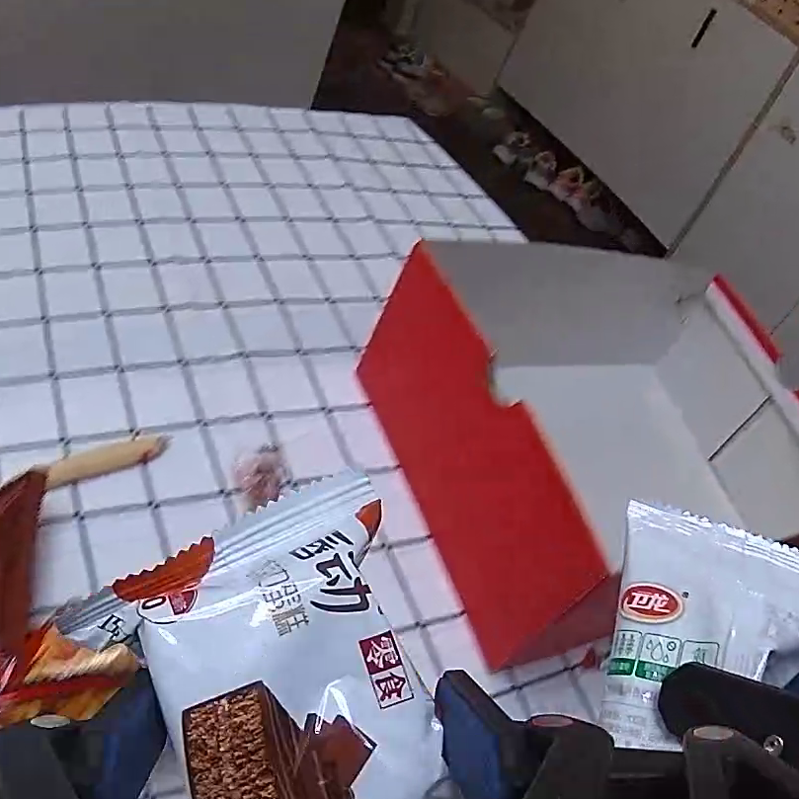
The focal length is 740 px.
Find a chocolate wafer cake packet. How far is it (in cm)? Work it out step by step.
Pixel: (300, 716)
Opposite edges: (179, 759), (409, 662)
Apparent size = √((409 − 179)² + (759 − 662)²) = 250 px
Real size ≈ 4.7 cm
Distance = focal length × real size / apparent size = 740 × 4.7 / 250 = 13.9 cm
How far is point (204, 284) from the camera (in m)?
0.455
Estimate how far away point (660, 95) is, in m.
1.723
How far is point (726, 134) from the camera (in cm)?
157.4
